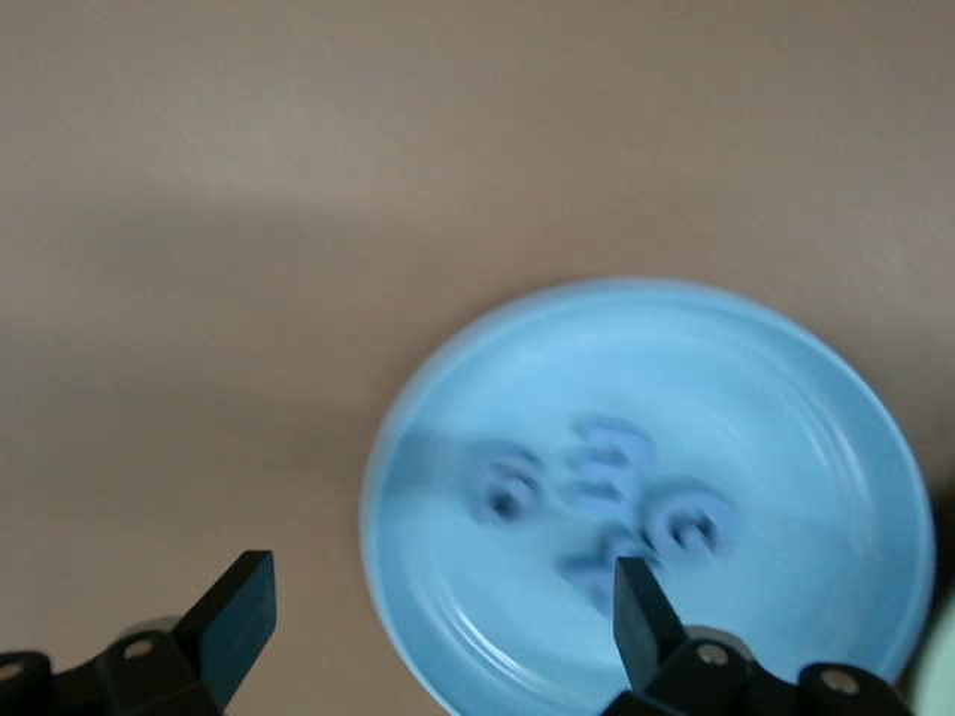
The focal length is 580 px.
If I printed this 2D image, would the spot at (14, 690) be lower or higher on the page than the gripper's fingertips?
lower
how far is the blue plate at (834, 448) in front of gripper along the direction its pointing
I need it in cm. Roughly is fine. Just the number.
6
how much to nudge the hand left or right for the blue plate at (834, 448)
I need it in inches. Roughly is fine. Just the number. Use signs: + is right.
6
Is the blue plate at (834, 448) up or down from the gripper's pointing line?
up
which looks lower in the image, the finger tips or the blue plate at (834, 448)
the finger tips
